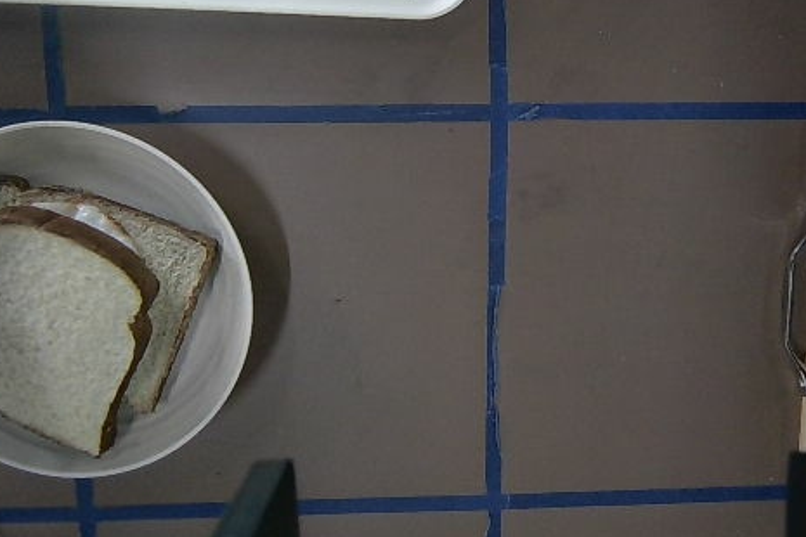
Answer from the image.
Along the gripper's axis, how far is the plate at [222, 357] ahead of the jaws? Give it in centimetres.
The plate at [222, 357] lies ahead of the gripper tips, along the gripper axis, by 29.1 cm.
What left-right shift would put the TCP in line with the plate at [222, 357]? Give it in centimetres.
The lateral move that lines the hand up with the plate at [222, 357] is 15.7 cm to the left.
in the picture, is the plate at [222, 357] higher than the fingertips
Yes.
